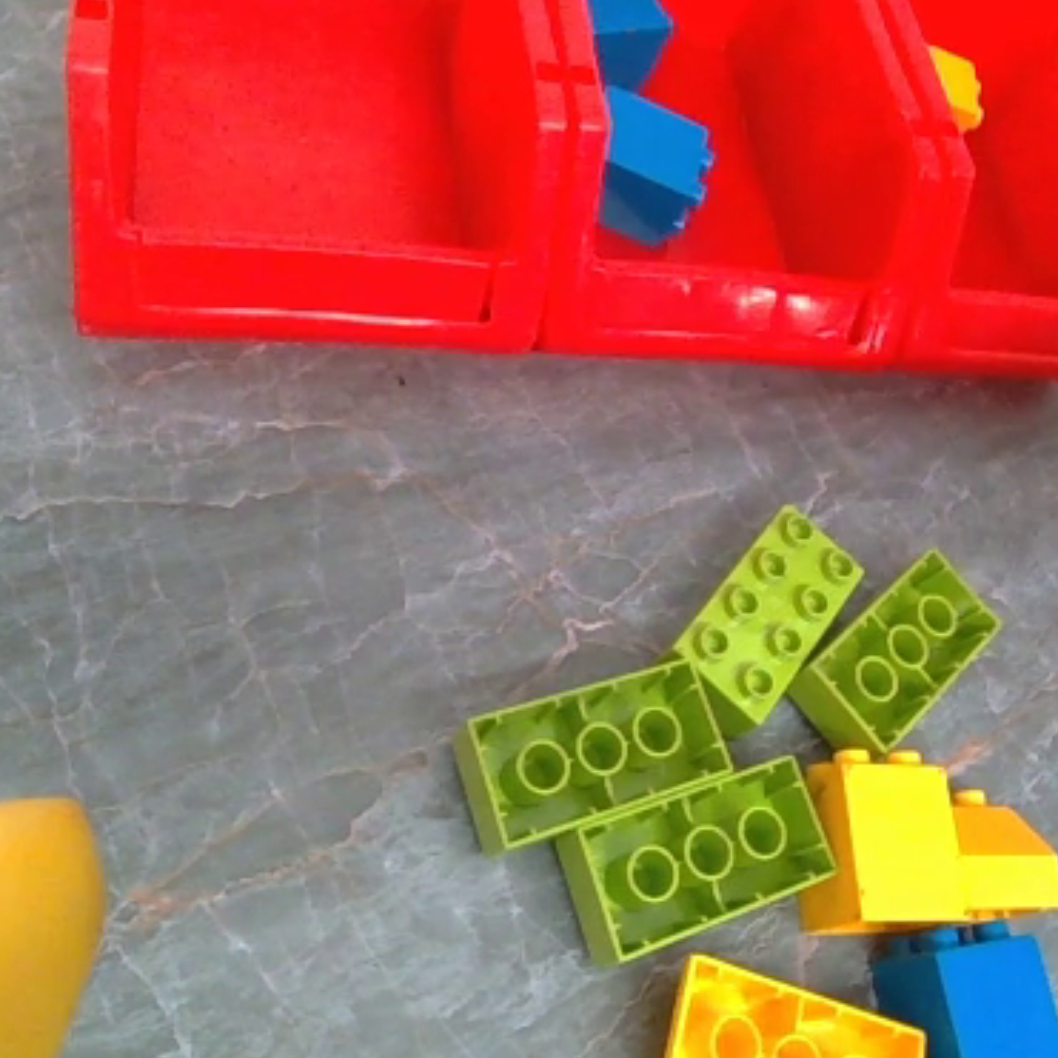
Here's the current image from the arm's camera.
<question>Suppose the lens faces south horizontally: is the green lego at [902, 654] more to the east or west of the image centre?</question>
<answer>west</answer>
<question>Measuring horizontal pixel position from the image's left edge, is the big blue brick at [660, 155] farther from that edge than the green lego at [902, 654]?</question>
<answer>no</answer>
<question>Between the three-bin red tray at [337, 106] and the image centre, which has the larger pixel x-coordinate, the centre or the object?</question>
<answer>the centre</answer>
